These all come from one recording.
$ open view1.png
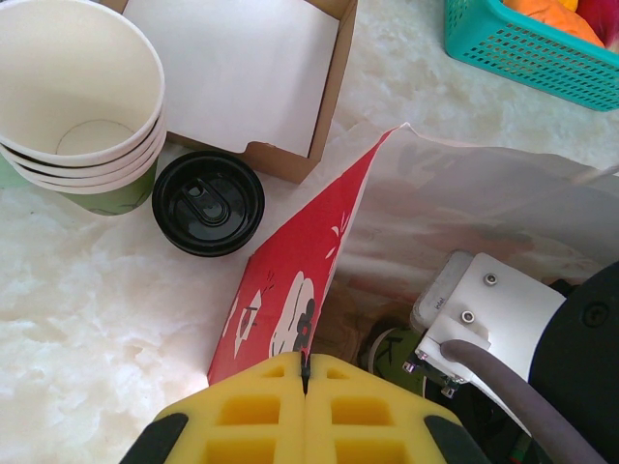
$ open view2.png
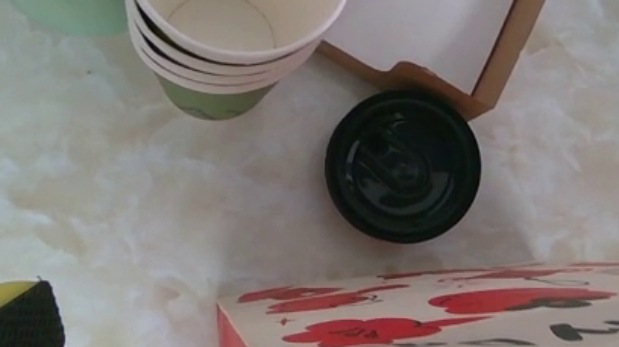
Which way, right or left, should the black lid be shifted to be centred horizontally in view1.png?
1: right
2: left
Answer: 1: right
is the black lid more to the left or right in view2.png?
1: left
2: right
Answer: 2: right
